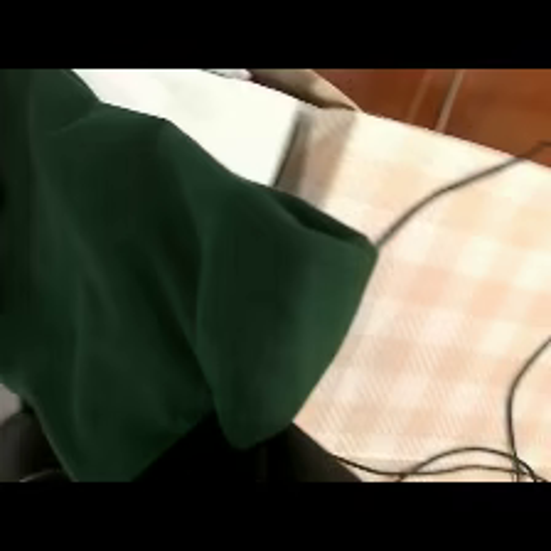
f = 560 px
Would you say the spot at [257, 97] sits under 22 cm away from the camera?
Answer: nope
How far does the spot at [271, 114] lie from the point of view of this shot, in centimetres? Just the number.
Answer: 38.4
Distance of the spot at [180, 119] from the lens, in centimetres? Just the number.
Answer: 36.9
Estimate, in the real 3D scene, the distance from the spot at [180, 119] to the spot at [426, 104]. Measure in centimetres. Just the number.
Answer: 19.4
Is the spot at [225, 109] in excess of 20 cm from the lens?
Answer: yep
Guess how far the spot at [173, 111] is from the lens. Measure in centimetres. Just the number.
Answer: 36.6
